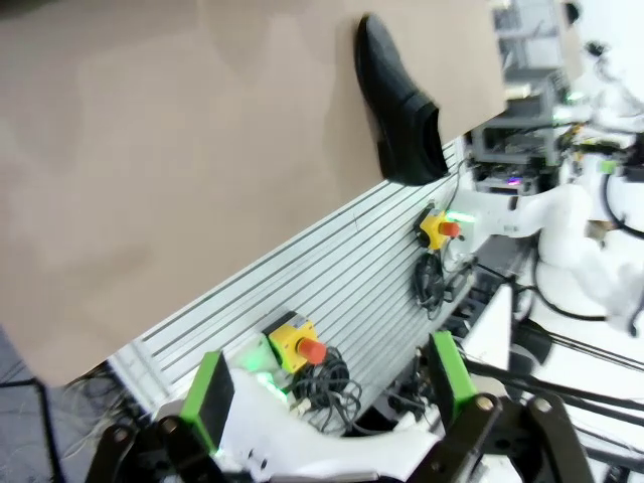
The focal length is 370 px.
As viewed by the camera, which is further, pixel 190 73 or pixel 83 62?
pixel 190 73

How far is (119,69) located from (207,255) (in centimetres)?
21.7

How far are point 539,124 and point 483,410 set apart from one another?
2558mm

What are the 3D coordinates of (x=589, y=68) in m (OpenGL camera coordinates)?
(2.408, 1.621, -2.399)

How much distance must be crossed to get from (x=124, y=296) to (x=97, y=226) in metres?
0.075

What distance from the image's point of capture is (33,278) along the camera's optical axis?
257 millimetres

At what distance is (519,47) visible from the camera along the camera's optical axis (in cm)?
326.9

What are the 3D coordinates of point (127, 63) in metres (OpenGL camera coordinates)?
(-0.189, 0.176, -0.284)

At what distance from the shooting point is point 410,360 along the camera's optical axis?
1031 mm

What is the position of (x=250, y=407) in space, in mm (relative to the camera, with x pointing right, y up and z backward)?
(-111, -239, -505)

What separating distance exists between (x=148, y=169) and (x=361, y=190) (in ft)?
1.048

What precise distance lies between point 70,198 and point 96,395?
3.810 ft

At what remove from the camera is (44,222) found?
0.851 ft

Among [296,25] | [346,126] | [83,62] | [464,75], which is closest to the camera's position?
[83,62]

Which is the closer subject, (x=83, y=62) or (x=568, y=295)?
(x=83, y=62)

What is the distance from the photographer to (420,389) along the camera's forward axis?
977 millimetres

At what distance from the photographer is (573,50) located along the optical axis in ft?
6.317

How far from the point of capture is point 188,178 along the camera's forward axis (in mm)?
356

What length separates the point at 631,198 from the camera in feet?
7.231

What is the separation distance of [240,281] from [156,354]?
182mm

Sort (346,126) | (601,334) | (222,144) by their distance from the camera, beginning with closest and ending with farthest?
1. (222,144)
2. (346,126)
3. (601,334)

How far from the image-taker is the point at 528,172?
8.072ft

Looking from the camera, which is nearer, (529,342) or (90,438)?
(90,438)
